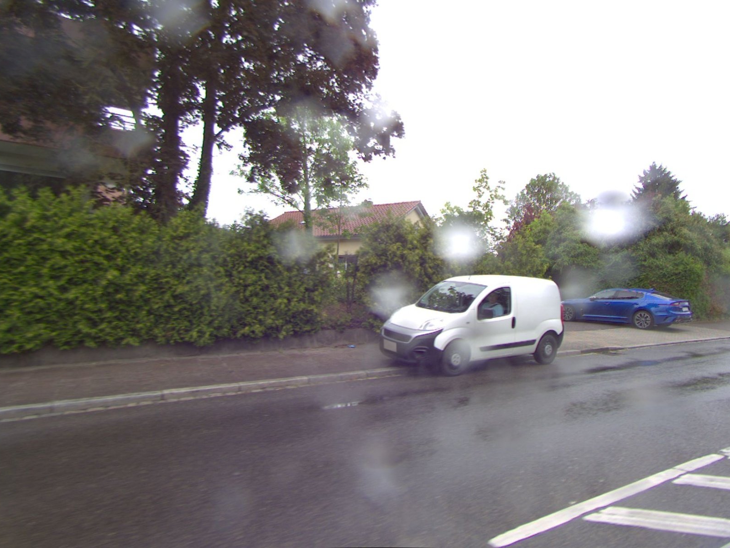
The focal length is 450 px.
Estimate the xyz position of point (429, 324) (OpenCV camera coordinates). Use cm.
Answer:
(115, 87, 793)

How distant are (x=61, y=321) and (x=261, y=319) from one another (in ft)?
11.0

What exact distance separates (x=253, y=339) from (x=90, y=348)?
287 cm

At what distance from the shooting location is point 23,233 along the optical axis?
750 centimetres

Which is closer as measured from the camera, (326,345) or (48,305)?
(48,305)

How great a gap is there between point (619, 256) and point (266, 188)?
616 inches

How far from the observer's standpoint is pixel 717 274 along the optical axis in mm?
19155

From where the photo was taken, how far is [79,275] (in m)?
7.90

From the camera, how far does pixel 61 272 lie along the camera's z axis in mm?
7757

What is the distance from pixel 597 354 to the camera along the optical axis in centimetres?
994

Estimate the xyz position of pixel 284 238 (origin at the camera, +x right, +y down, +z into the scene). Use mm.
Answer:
(-1701, -730, 9637)

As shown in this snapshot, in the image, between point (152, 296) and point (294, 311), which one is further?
point (294, 311)

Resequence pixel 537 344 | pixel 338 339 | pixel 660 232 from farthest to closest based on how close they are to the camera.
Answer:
pixel 660 232
pixel 338 339
pixel 537 344

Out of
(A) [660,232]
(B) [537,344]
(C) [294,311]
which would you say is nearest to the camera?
(B) [537,344]

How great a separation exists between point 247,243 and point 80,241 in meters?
2.78

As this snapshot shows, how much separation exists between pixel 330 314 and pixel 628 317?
11802mm

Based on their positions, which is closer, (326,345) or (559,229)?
(326,345)

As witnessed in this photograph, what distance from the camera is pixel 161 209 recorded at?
11457 mm

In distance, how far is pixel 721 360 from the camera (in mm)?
8816

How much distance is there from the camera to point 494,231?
13712mm

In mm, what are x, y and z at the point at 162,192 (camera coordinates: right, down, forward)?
(-5005, -1952, 11374)

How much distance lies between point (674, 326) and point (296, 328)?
44.7 ft

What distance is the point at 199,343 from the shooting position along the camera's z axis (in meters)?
8.97
